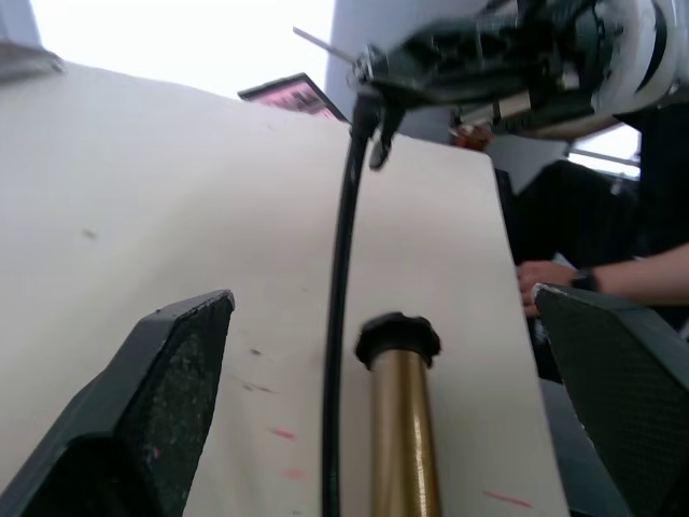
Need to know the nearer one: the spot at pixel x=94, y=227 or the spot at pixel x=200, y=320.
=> The spot at pixel x=200, y=320
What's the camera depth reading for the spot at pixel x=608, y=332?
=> Approximately 2.9 inches
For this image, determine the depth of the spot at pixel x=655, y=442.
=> Approximately 2.5 inches
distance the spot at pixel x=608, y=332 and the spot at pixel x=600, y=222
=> Approximately 37.3 inches
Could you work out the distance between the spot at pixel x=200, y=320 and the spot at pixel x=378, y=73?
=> Approximately 3.9 inches
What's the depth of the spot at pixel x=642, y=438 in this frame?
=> Approximately 2.6 inches
